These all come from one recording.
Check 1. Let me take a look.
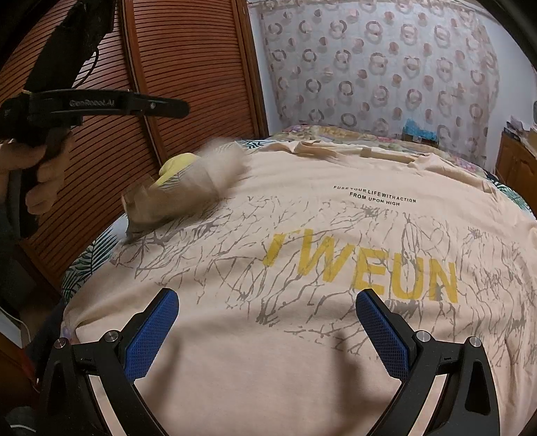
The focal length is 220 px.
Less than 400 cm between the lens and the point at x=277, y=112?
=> yes
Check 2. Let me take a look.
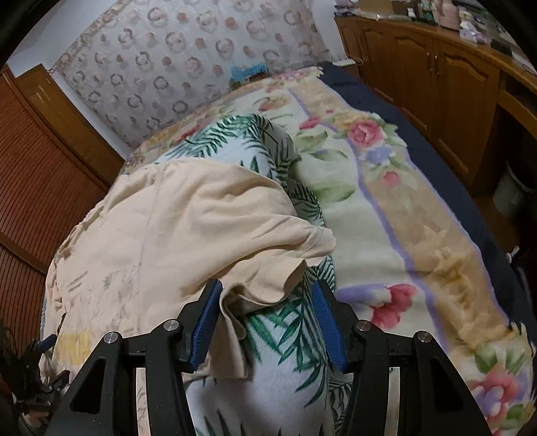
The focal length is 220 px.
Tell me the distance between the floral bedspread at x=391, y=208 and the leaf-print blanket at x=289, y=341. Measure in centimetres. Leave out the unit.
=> 42.6
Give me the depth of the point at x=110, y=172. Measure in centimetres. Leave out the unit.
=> 136.6
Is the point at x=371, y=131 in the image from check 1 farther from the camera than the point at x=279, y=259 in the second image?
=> yes
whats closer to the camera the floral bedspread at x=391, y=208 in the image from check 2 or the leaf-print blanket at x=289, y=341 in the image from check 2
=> leaf-print blanket
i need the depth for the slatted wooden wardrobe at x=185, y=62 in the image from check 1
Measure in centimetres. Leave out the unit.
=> 81.6
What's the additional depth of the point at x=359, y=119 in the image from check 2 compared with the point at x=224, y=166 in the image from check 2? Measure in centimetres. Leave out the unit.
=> 41.4
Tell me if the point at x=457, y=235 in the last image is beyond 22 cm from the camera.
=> yes
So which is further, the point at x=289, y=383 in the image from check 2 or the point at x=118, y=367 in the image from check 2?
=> point at x=289, y=383 in the image from check 2
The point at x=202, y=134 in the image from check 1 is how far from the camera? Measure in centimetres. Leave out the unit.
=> 105.7
